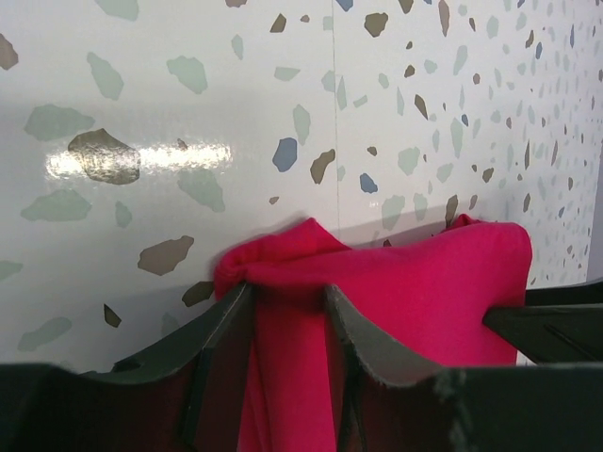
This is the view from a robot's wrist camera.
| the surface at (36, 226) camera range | 11 centimetres |
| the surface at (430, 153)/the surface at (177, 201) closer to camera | The surface at (177, 201) |
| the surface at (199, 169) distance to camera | 14 centimetres |
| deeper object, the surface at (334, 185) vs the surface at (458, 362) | The surface at (458, 362) |
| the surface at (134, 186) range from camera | 12 centimetres |
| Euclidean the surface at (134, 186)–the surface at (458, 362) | 22 centimetres |
